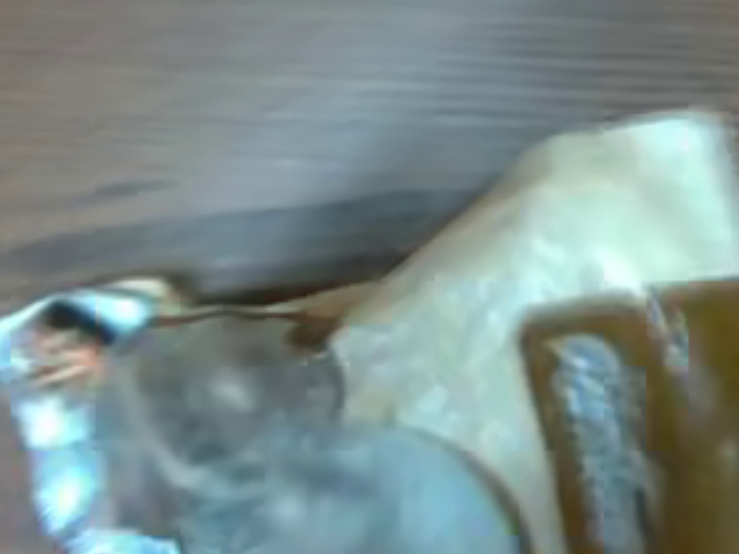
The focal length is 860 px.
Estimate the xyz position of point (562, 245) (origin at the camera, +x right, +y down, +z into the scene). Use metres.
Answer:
(0.046, -0.008, 0.202)

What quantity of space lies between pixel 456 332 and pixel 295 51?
11.2cm

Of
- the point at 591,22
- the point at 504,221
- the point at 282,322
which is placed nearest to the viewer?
the point at 504,221

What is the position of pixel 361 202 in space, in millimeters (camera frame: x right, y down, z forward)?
(-2, -24, 273)

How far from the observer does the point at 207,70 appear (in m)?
0.27

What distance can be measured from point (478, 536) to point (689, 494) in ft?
0.18

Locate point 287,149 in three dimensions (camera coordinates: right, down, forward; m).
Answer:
(-0.025, -0.040, 0.272)

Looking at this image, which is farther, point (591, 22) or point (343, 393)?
point (591, 22)

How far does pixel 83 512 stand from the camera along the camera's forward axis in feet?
0.90

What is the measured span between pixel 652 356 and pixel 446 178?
9.9 cm

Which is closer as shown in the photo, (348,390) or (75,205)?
(348,390)

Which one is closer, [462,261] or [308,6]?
[462,261]

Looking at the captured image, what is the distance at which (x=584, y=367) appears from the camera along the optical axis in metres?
0.20

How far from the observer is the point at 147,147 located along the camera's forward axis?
0.897 feet

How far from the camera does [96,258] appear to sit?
0.28m

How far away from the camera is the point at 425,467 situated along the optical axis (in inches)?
8.88

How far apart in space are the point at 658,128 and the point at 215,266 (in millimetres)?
141

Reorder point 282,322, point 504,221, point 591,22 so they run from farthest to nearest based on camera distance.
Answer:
point 591,22
point 282,322
point 504,221

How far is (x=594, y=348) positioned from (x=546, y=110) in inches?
3.81

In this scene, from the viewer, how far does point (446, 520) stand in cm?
22.6

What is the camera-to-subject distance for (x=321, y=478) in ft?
0.75

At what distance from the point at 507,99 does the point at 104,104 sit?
12.6cm

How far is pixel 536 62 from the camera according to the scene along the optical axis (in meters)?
0.27
